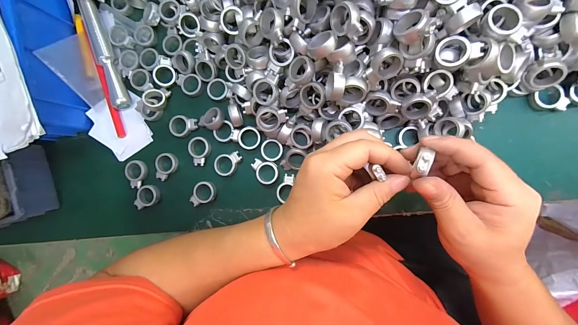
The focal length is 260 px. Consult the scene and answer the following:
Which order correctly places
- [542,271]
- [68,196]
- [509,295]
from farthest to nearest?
[542,271], [68,196], [509,295]

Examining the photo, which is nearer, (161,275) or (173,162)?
(161,275)

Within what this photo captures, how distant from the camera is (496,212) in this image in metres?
0.183

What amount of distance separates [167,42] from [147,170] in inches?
6.27

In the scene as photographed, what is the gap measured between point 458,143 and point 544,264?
1.725 feet

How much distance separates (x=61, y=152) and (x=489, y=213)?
48.8cm

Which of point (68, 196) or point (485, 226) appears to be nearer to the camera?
point (485, 226)

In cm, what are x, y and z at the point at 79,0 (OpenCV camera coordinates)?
(-25.5, -19.8, 32.0)

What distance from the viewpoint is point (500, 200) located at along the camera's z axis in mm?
179

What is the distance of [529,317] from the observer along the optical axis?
7.89 inches

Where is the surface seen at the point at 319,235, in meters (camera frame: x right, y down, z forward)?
(0.022, 0.054, 0.194)

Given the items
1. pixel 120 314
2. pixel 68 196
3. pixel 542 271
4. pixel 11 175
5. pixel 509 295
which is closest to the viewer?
pixel 120 314

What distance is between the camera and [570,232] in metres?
0.527

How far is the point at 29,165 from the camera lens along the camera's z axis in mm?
325

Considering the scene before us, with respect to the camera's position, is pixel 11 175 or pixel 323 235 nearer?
pixel 323 235

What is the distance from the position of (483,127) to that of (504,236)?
14.0cm

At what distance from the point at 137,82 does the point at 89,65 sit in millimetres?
66

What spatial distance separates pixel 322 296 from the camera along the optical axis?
0.201 metres

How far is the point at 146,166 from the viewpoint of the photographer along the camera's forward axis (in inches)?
12.96

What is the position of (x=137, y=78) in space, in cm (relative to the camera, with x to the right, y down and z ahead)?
(-19.0, -10.5, 32.9)

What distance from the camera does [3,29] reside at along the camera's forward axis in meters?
0.255

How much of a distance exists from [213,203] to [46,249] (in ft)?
4.782

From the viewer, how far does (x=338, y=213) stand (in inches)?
7.62
